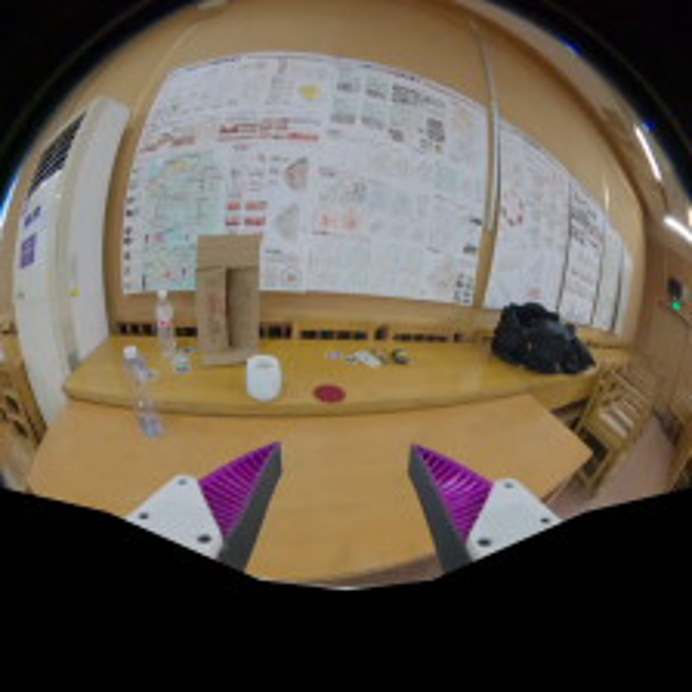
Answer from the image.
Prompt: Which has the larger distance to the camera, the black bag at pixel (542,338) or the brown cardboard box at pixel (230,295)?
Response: The black bag

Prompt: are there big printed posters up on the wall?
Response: yes, there are

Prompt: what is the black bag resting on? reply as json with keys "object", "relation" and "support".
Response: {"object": "black bag", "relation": "on", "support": "wooden table"}

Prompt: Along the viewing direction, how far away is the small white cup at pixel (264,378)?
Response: 64.3 cm

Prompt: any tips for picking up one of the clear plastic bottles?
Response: grip it gently around the middle so the thin plastic doesn't crumple, and keep it upright.

